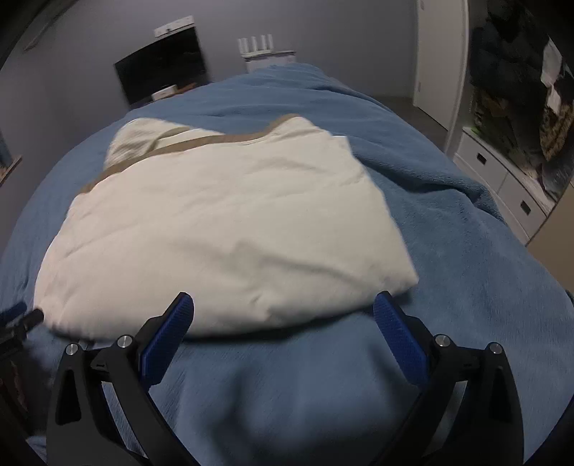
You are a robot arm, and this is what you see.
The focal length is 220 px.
**Which is farther from the spot the photo was taken from, the spot at pixel (448,113) or the spot at pixel (210,290)?**
The spot at pixel (448,113).

**How much farther than the spot at pixel (138,281) is the spot at pixel (216,161) from the camera? In centimeters, please.**
10.6 centimeters.

**If I'm looking through this camera, how far away is the spot at pixel (382,93)? In centimeters, please.**
177.0 centimeters.

**I need to know if the spot at pixel (250,102) is closer than 32 centimeters to the camera. True or false?**
False.

**How far is the spot at pixel (193,286) from where the picture was taken? In centimeters, please.**
16.2 centimeters.

**Say how far the spot at pixel (216,161) is from the spot at pixel (138,281). In centimeters, please.**
17.6 centimeters.

